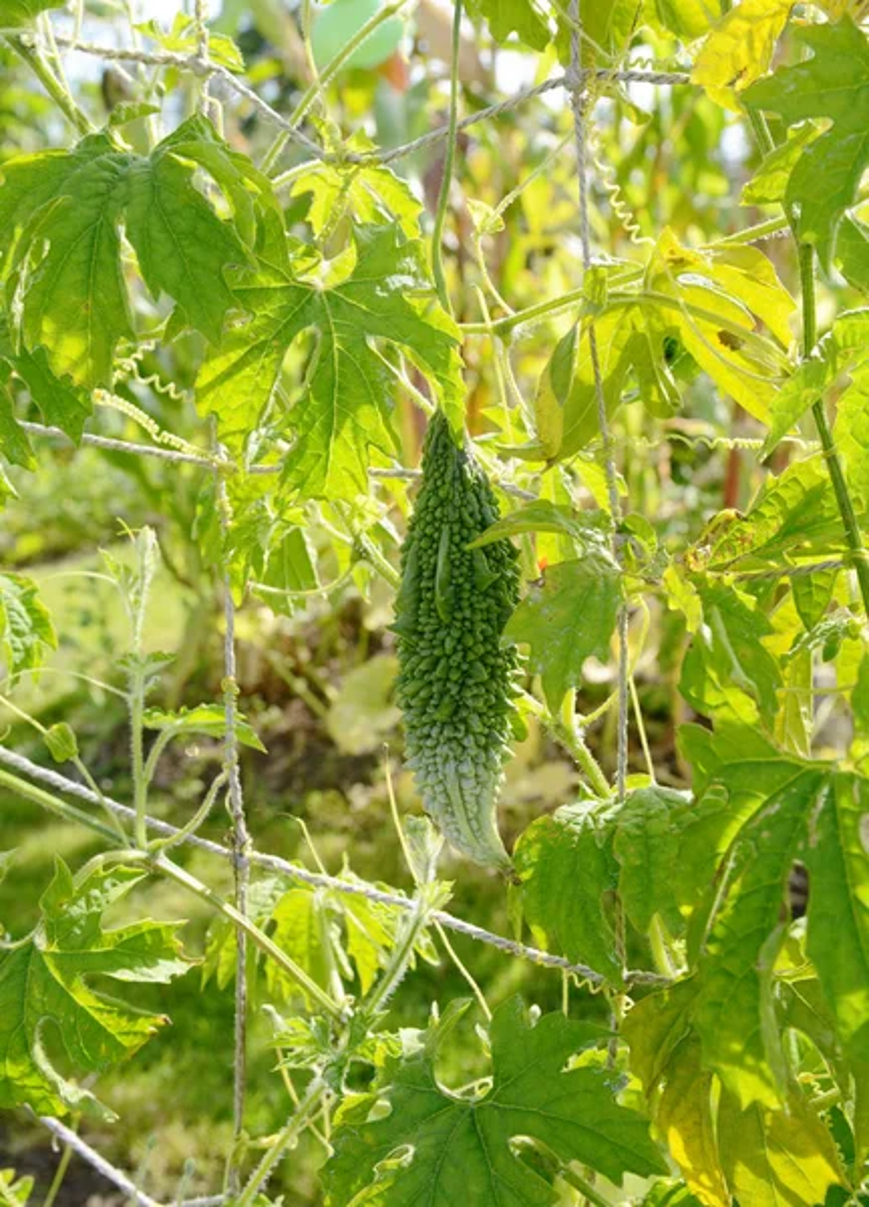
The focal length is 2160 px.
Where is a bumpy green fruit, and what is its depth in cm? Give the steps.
Pixel: (457, 646)
Opposite edges: (441, 413), (469, 855)
Size in pixels = √((469 − 441)² + (855 − 413)²) = 443 px
True size ≈ 19.5 cm
Distance from the camera = focal length × true size / size in pixels = 2160 × 19.5 / 443 = 95.1 cm
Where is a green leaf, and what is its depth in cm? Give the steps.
Pixel: (753, 946)
Opposite edges: (737, 1099), (797, 765)
Size in pixels = √((797 − 737)² + (1099 − 765)²) = 339 px
True size ≈ 13.0 cm
Distance from the camera = focal length × true size / size in pixels = 2160 × 13.0 / 339 = 82.8 cm
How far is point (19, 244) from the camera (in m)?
0.958
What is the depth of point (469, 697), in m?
0.947
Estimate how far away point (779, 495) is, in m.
0.946
